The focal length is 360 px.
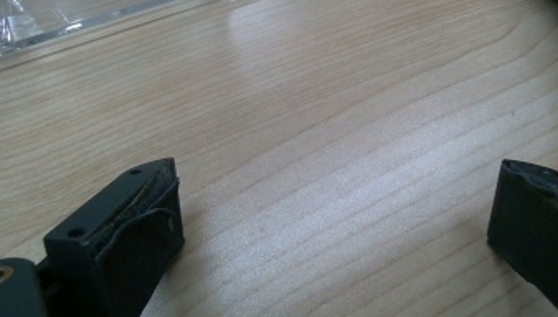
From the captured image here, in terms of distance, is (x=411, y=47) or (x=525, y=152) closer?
(x=525, y=152)

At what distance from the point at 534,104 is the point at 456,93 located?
0.025 m

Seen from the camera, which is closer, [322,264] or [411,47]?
[322,264]

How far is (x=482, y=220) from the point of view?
97 mm

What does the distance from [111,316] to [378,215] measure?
0.069 meters

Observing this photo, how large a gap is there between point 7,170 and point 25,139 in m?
0.011

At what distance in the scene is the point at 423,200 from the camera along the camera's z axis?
101 mm

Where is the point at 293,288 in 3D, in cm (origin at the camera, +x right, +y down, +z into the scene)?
(0.4, 3.4, 9.2)

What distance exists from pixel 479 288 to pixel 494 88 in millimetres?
68

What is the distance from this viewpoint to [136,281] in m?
0.071

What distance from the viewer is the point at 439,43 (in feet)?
0.421

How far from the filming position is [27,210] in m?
0.107

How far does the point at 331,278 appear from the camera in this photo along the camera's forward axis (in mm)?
93

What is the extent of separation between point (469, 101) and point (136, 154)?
0.109 metres

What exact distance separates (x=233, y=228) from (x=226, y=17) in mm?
84

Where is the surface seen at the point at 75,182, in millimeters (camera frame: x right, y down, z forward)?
(-61, 7, 111)

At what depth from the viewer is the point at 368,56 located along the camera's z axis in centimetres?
12.7

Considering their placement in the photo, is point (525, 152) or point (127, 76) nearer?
point (525, 152)

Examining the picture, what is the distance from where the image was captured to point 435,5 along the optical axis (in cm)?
13.8

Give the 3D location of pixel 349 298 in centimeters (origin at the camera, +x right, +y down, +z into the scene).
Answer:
(1.8, 3.6, 9.0)

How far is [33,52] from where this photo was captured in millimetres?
137
